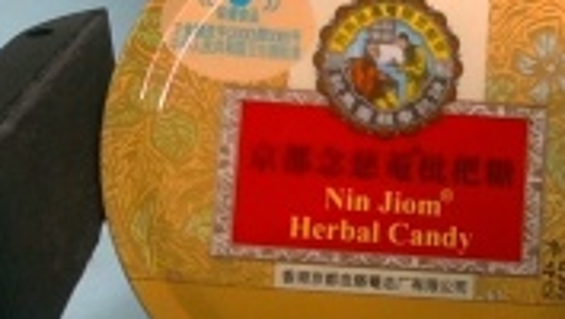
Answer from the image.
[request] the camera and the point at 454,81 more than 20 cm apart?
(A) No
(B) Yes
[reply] A
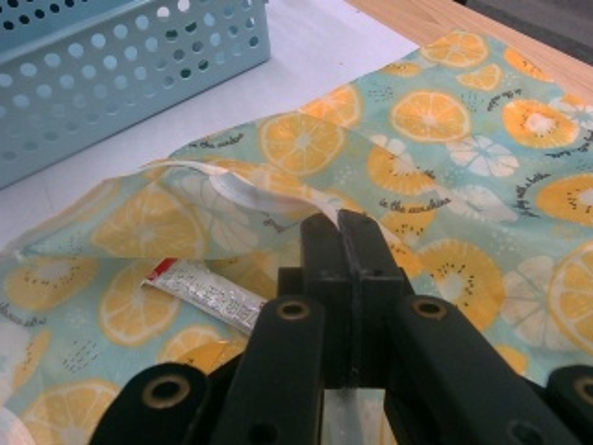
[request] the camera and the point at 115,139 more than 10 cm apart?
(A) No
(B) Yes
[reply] B
